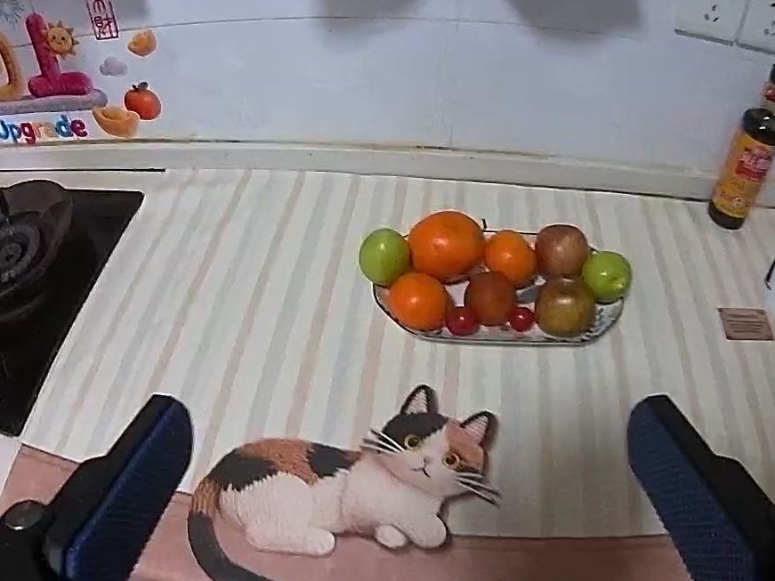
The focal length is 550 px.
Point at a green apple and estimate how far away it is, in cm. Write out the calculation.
Location: (385, 257)
Opposite edges: (365, 275), (403, 237)
Size in pixels = √((403 - 365)² + (275 - 237)²) = 54 px
True size ≈ 5.5 cm
Depth = focal length · true size / size in pixels = 550 · 5.5 / 54 = 56.0 cm
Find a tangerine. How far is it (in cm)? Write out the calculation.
Location: (445, 241)
Opposite edges: (411, 252), (483, 238)
Size in pixels = √((483 - 411)² + (252 - 238)²) = 73 px
True size ≈ 7.7 cm
Depth = focal length · true size / size in pixels = 550 · 7.7 / 73 = 58.0 cm
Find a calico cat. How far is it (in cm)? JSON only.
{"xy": [292, 494], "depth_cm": 43.7}
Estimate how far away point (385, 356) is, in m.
0.543
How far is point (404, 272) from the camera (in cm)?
55.8
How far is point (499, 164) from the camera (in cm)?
72.2
